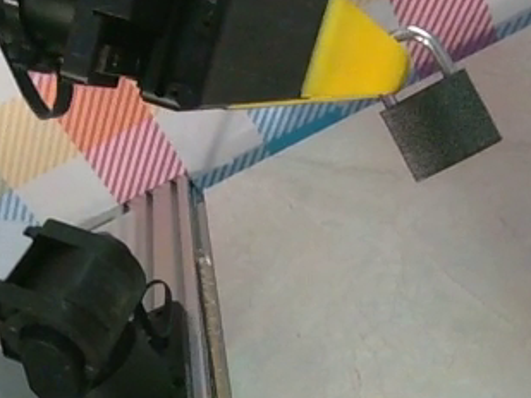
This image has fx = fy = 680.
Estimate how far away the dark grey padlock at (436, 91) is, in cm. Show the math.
True size ~ 3.2 cm
Edge pixels: (383, 120), (468, 75)
Apparent size = sqrt((468 - 383)**2 + (120 - 75)**2) = 96 px
Depth = focal length * true size / apparent size = 680 * 3.2 / 96 = 22.7 cm
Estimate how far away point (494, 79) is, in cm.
58.8
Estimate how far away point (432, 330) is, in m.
0.410
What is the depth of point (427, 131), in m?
0.226
